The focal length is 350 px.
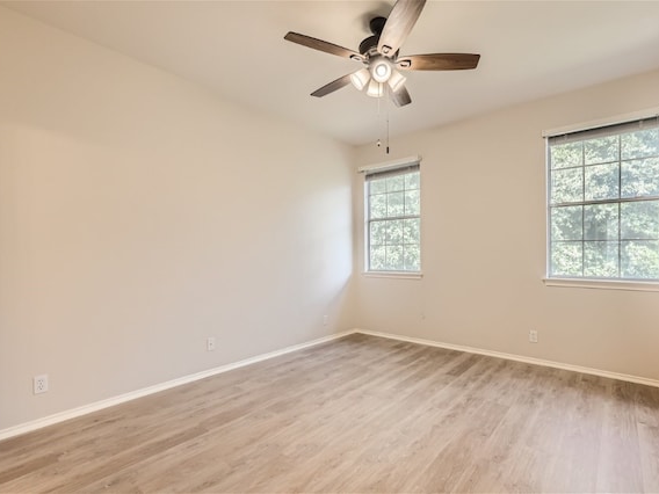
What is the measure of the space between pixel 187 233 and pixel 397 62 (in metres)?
2.34

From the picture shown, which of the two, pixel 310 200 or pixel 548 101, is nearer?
pixel 548 101

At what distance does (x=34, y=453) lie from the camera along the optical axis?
215 cm

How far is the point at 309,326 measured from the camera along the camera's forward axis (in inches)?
176

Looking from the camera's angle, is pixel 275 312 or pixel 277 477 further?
pixel 275 312

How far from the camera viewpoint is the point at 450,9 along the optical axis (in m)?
2.24

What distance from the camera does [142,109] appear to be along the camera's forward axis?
3037mm

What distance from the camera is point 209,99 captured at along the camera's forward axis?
350 cm

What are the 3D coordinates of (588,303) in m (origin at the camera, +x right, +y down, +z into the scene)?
(2.51, 0.54, 3.27)

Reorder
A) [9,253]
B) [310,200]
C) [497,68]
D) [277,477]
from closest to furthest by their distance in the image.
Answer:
1. [277,477]
2. [9,253]
3. [497,68]
4. [310,200]

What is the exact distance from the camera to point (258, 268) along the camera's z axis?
12.9ft

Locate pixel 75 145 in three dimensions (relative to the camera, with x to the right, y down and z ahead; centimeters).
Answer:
(-189, -76, 267)

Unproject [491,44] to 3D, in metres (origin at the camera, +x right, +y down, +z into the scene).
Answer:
(1.24, -1.54, 2.60)

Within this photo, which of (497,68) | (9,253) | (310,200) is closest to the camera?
(9,253)

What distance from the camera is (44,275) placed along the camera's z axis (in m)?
2.53

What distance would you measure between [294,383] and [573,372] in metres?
2.69

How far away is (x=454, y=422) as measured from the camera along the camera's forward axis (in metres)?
2.40

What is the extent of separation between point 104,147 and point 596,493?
3.85m

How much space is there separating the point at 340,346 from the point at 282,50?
331cm

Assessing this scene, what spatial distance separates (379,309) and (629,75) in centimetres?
368

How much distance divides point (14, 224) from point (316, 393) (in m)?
2.50

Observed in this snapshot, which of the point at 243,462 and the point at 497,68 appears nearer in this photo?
the point at 243,462

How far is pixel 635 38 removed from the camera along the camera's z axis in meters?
2.50
